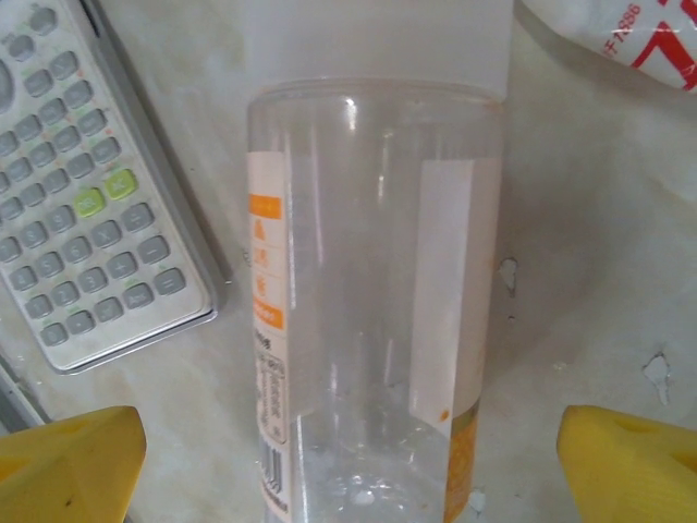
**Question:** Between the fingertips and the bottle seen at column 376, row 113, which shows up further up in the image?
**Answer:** The bottle seen at column 376, row 113 is further up in the image.

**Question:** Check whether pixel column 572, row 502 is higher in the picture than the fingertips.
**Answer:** No.

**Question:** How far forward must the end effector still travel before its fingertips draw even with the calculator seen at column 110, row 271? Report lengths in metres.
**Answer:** Looks like 0.060 metres.

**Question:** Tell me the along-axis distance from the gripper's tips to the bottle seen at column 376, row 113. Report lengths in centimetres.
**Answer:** Still 1.7 centimetres.

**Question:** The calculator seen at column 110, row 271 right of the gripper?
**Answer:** No.

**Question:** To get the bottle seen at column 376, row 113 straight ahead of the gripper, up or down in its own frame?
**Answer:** The gripper should go up.

